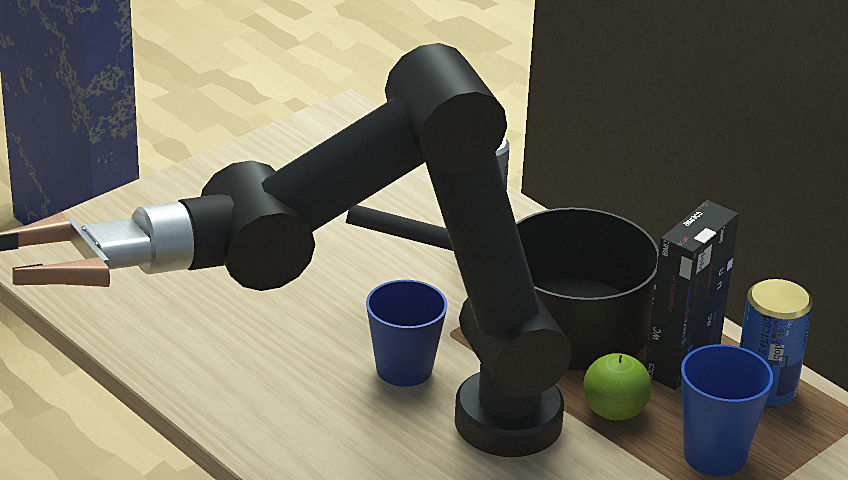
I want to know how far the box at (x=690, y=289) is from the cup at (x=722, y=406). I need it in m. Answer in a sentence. A straight line from the box at (x=690, y=289) to the cup at (x=722, y=406) would be 0.15 m long.
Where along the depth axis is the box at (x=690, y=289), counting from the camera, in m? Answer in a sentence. Along the camera's viewing axis, the box at (x=690, y=289) is 2.13 m out.
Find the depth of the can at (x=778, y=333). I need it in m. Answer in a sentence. The image puts the can at (x=778, y=333) at a depth of 2.12 m.
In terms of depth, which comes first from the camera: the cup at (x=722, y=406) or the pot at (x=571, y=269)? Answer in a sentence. Out of the cup at (x=722, y=406) and the pot at (x=571, y=269), closest to the camera is the cup.
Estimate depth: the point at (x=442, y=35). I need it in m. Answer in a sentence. The estimated depth of the point at (x=442, y=35) from the camera is 4.18 m.
